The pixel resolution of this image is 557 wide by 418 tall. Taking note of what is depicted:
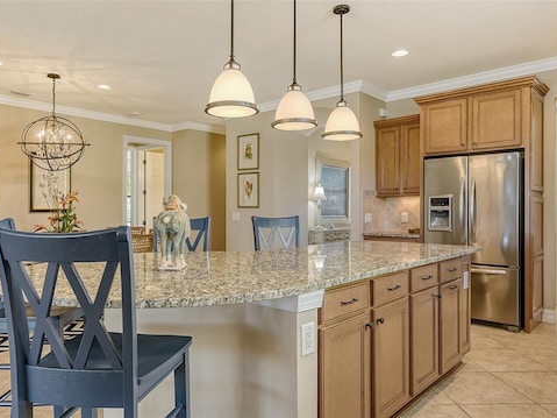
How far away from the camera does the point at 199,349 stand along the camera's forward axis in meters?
1.81

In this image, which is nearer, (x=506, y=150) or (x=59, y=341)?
(x=59, y=341)

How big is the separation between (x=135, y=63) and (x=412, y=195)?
11.5 ft

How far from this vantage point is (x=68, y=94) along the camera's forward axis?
4974 millimetres

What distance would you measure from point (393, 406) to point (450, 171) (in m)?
2.81

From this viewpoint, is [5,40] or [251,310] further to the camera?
[5,40]

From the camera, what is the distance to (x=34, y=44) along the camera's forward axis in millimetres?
3399

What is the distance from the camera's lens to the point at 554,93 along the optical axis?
423 centimetres

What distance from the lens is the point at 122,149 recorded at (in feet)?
20.8

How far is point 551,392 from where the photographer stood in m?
2.68

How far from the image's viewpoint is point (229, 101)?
81.2 inches

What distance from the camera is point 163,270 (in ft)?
5.87

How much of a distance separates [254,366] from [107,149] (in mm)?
5432

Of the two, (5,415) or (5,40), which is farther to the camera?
(5,40)

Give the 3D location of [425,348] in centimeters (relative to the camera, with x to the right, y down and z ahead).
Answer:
(88, 85, 246)

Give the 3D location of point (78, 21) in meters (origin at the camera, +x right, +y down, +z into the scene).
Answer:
(-1.57, -1.47, 3.00)

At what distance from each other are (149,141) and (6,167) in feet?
7.44

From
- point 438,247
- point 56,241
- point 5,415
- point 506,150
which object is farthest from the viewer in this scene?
point 506,150

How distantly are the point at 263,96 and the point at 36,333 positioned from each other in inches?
180

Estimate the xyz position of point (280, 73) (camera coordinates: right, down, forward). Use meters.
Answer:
(0.02, -1.49, 4.37)

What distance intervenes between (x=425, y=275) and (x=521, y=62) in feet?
9.87

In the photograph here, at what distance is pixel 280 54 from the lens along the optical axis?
3.80 metres

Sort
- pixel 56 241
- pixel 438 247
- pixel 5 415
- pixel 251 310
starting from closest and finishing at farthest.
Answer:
pixel 56 241 → pixel 251 310 → pixel 5 415 → pixel 438 247
